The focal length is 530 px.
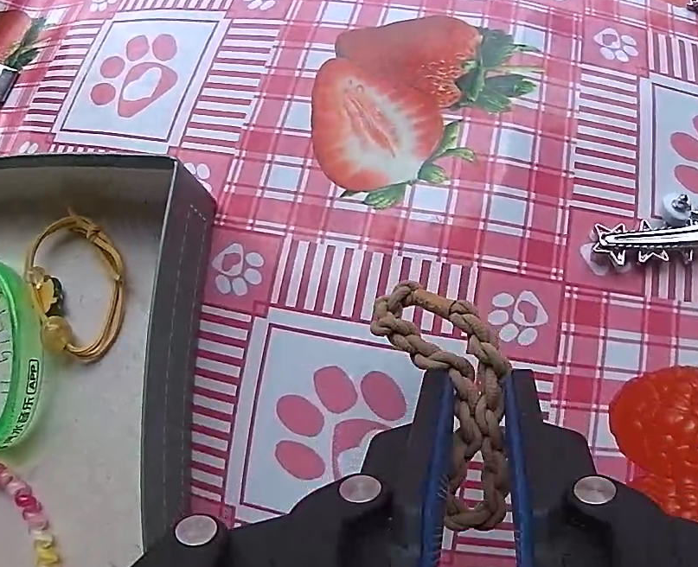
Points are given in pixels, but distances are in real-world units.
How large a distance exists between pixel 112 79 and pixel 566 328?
22.0 cm

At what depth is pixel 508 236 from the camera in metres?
0.176

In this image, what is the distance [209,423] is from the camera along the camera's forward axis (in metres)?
0.176

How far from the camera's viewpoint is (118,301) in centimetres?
18.5

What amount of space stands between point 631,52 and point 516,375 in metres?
0.161

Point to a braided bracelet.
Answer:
[466, 394]

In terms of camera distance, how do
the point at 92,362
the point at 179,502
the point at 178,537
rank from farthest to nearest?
1. the point at 92,362
2. the point at 179,502
3. the point at 178,537

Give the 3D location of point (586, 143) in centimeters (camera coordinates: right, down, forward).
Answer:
(8.8, -5.3, 18.0)

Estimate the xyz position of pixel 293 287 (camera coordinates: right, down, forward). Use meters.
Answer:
(-0.019, 0.001, 0.183)

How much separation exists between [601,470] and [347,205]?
126 millimetres

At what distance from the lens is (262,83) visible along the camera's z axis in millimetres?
205

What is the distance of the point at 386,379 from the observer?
17.1 centimetres

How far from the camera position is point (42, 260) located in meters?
0.194

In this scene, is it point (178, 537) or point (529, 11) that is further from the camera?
point (529, 11)

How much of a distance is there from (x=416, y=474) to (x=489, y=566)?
10.0 centimetres

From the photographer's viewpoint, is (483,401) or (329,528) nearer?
(329,528)

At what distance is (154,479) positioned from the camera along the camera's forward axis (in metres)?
0.145

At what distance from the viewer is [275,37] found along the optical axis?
0.209 m
